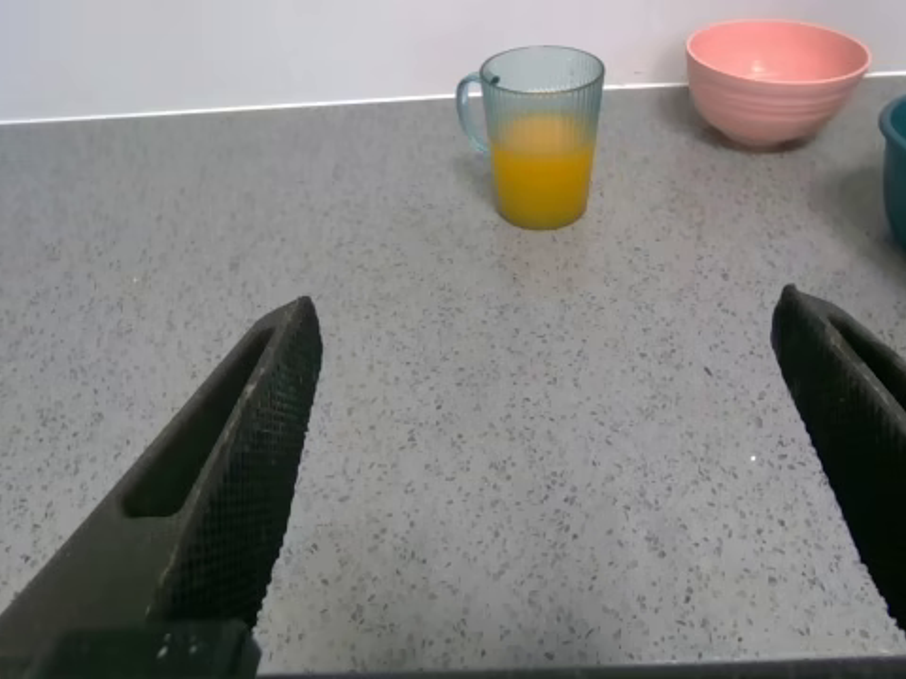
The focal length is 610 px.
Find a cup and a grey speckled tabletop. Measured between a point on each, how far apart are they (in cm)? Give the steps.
Cup: at (540, 136), depth: about 40.4 cm
Grey speckled tabletop: at (476, 378), depth: about 35.7 cm
Offset across the image: about 16.2 cm
Depth offset = 40.4 - 35.7 = 4.7 cm
Straight-line distance = sqrt(offset across the image^2 + depth offset^2) = sqrt(16.2^2 + 4.7^2) = 16.9 cm
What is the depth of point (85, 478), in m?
0.317
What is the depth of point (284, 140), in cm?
59.0
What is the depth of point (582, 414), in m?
0.335
